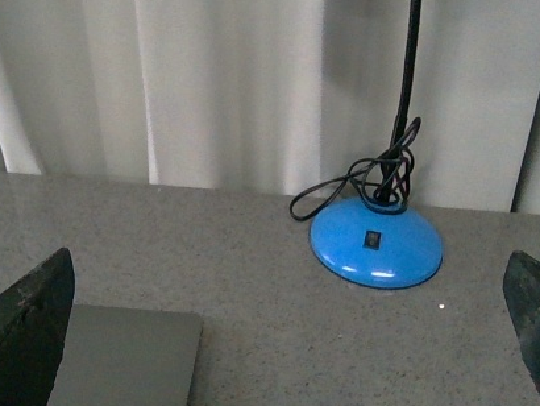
[request] Gripper needs to go left or right to reach the laptop? Use a full sentence.
[reply] Relative to the gripper, the laptop is on the left.
[request] Vertical misalignment, gripper frame, to the laptop: how much and which way? Use a full sentence.
[reply] In the eye-in-hand camera, the up/down gap between the gripper's aim and the laptop is 29.2 centimetres down.
